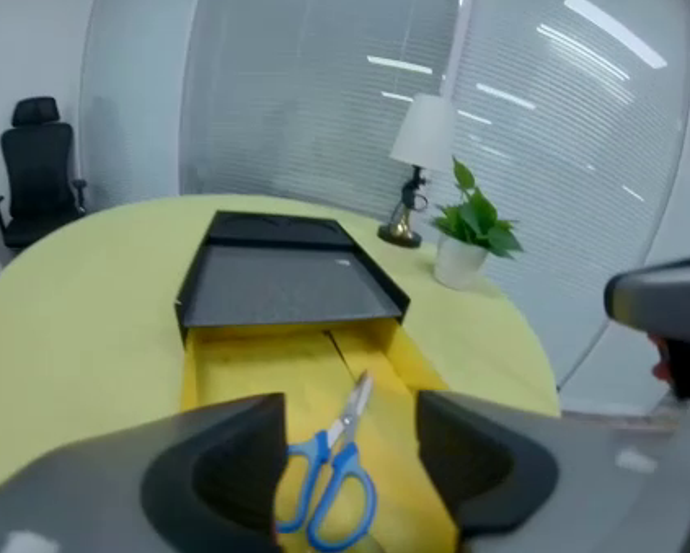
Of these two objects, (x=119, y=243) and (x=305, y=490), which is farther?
(x=119, y=243)

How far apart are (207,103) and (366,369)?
1.196 meters

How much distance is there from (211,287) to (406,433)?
0.217 meters

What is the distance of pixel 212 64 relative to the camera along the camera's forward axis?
75.8 cm

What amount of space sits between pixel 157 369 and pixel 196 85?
120.6 centimetres

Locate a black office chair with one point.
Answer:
(39,165)

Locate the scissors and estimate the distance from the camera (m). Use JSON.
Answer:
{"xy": [331, 475], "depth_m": 0.139}

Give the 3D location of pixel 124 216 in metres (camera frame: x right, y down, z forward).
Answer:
(-0.526, -0.142, 0.461)

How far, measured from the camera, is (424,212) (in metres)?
0.868

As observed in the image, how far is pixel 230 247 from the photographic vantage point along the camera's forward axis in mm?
289

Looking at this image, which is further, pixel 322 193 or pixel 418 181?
pixel 322 193

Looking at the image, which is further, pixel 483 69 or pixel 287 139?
pixel 287 139

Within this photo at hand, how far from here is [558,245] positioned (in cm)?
79.2

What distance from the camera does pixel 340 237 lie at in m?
0.362

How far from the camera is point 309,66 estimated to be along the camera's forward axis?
721 mm

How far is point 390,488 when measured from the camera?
14.0 centimetres

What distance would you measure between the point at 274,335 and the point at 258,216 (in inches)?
8.04

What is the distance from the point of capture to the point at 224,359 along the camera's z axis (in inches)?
8.31

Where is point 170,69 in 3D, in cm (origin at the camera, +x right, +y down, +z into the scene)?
(-80.9, -95.7, 78.0)
